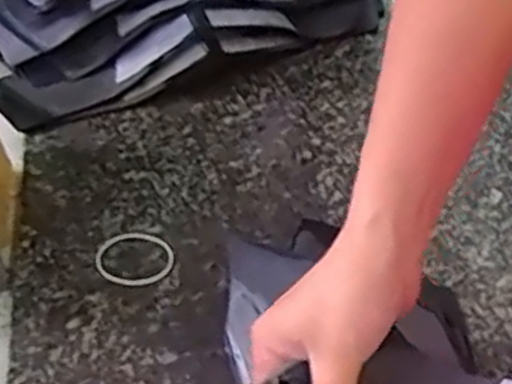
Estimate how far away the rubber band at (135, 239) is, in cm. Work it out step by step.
Endpoints: (94, 260), (176, 259)
Actual size ≈ 5.5 cm
Size in pixels = √((176 − 94)² + (260 − 259)²) = 82 px
Focal length ≈ 790 px
Depth = focal length × actual size / size in pixels = 790 × 5.5 / 82 = 53.0 cm
